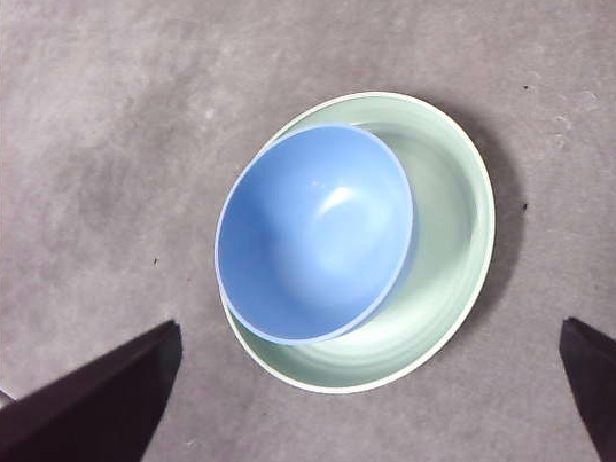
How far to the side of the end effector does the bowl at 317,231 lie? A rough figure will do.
left 4 centimeters

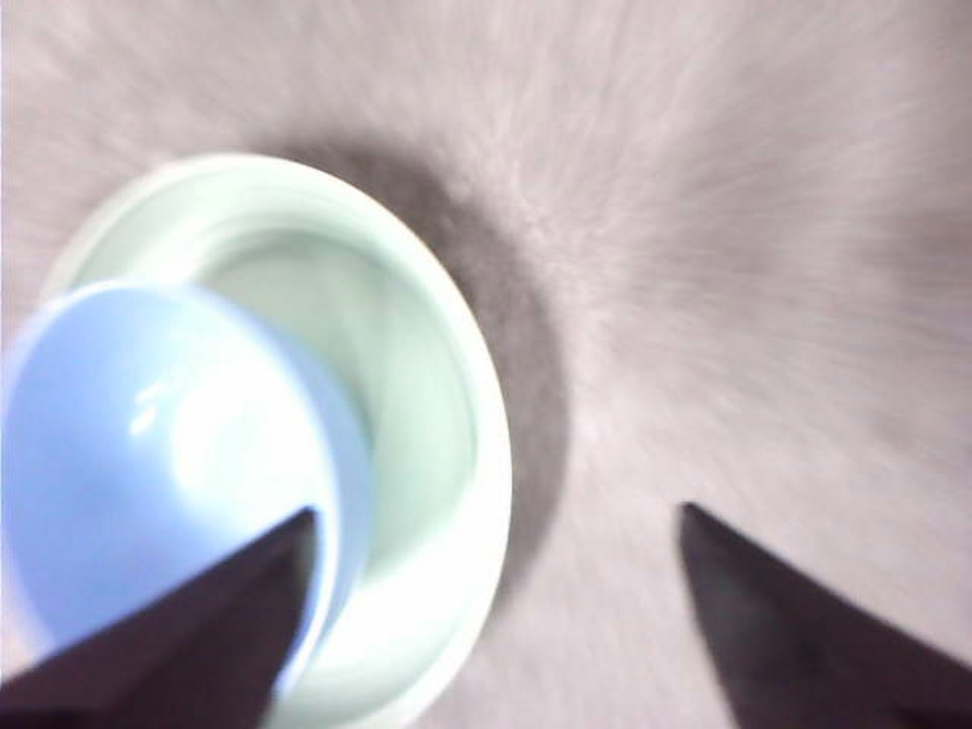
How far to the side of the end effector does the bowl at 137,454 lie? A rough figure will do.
left 13 centimeters

